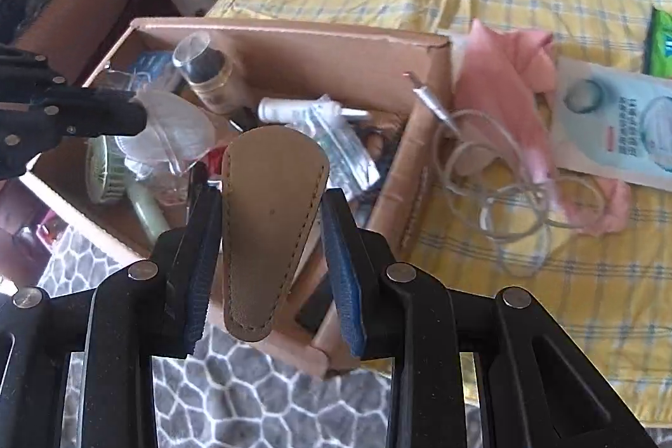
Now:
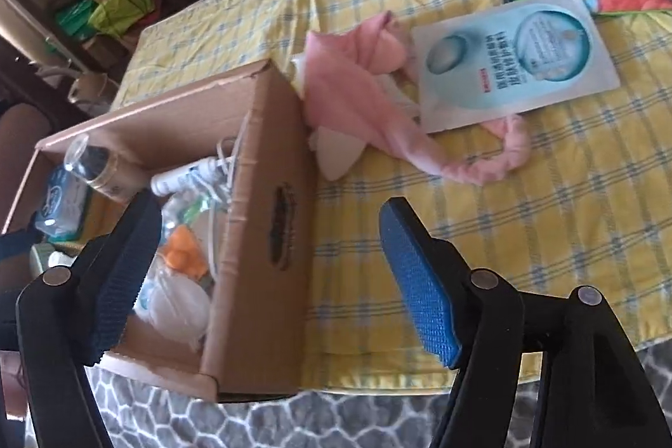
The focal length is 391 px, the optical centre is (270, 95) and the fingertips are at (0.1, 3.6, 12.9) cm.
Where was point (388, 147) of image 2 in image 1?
[516, 164]
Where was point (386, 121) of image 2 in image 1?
[530, 141]
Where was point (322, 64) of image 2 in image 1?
[486, 60]
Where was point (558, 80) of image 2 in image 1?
[664, 169]
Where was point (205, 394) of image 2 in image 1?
[312, 367]
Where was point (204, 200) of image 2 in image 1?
[321, 142]
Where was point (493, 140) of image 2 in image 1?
[599, 196]
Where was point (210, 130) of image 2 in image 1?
[347, 75]
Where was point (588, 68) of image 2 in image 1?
out of view
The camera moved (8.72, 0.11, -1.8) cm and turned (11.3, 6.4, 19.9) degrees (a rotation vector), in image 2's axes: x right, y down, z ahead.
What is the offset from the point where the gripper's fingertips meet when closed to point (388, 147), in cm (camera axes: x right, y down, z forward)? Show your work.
Same point in image 1: (516, 164)
Lens distortion: too large to triangulate
Depth ≈ 28.7 cm
Right of the camera ≈ 9.0 cm
Down from the camera ≈ 4.0 cm
From the fingertips = (right, down, depth) - fingertips = (9.0, 4.0, 28.7) - (0.1, 3.6, 12.9) = (8.9, 0.4, 15.8) cm
Between the fingers? no
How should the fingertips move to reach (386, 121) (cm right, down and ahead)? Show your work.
Same point in image 1: (530, 141)
Lens distortion: too large to triangulate
Depth ≈ 28.0 cm
Right of the camera ≈ 8.6 cm
Down from the camera ≈ 2.0 cm
From the fingertips = (right, down, depth) - fingertips = (8.6, 2.0, 28.0) - (0.1, 3.6, 12.9) = (8.5, -1.6, 15.1) cm
Between the fingers? no
